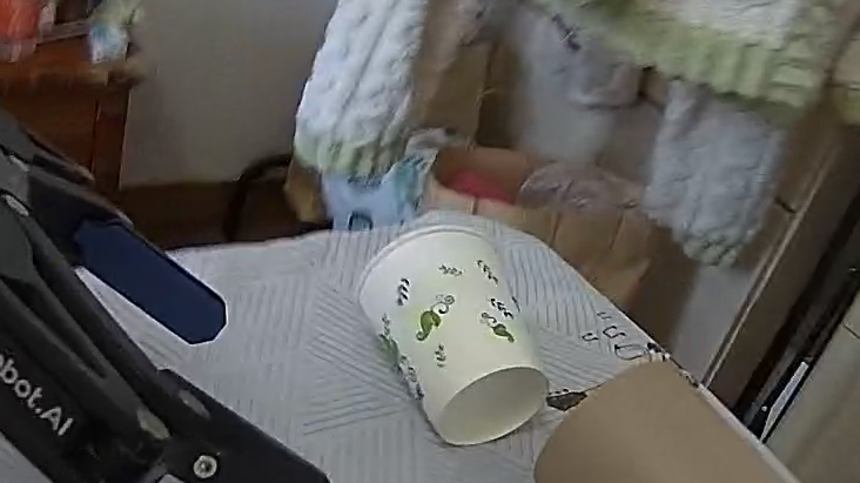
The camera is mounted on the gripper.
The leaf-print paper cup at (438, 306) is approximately 0.059 m in width.
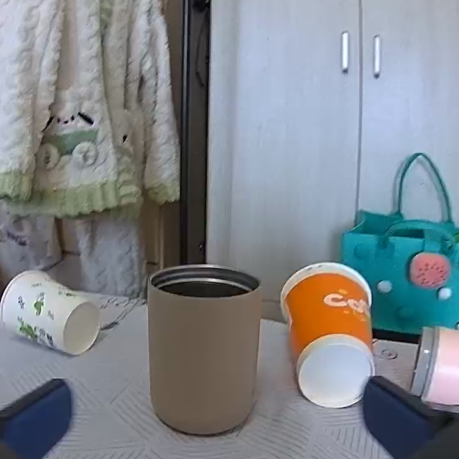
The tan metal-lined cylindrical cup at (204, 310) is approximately 0.072 m in width.
